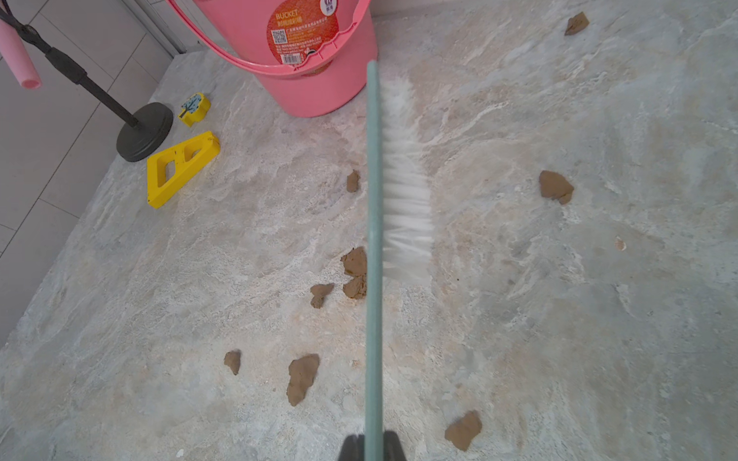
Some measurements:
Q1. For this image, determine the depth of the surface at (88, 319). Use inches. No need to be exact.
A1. Roughly 18 in from the viewpoint.

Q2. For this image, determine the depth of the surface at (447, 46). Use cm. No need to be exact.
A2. Looks like 44 cm.

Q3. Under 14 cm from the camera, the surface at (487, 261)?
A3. No

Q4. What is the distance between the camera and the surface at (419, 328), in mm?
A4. Looks like 292 mm.

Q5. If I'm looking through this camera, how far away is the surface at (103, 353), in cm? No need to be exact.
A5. 42 cm, roughly.

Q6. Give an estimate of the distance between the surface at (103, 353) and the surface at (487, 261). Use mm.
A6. 487 mm or so.

